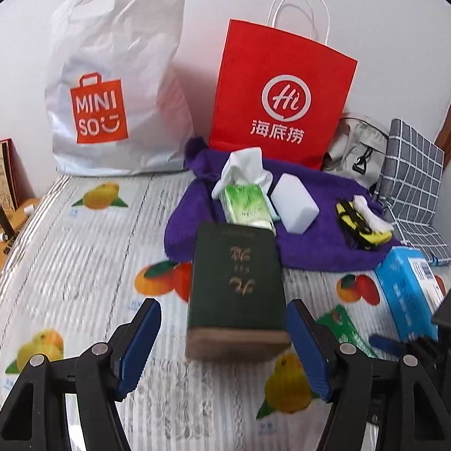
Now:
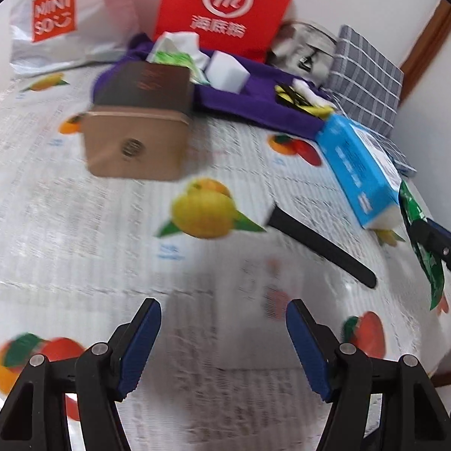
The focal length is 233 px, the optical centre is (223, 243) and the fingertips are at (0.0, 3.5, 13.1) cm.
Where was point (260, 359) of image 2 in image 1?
out of view
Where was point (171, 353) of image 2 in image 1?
out of view
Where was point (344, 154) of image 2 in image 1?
[400, 292]
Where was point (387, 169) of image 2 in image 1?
[433, 302]
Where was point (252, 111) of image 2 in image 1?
[324, 264]
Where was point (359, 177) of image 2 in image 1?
[411, 317]
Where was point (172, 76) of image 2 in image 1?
[259, 255]
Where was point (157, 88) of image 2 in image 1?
[253, 288]
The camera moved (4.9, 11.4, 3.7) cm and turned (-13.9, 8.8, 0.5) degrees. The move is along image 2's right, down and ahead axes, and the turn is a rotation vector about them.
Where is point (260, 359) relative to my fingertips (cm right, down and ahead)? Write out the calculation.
In image 1: out of view, so can't triangulate
Depth by eye ≈ 13.9 cm
Right of the camera ≈ 2.4 cm
Down from the camera ≈ 7.7 cm
From the fingertips = (right, down, depth) - fingertips = (2.4, 7.7, 13.9) - (0.0, 3.5, 13.1) = (2.4, 4.2, 0.8) cm
Would the fingertips close on that exact spot? no
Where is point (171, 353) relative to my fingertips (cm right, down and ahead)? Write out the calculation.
In image 1: out of view, so can't triangulate
Depth by eye ≈ 12.5 cm
Right of the camera ≈ -3.1 cm
Down from the camera ≈ 6.6 cm
From the fingertips = (right, down, depth) - fingertips = (-3.1, 6.6, 12.5) - (0.0, 3.5, 13.1) = (-3.1, 3.1, -0.6) cm
Would the fingertips close on that exact spot? no
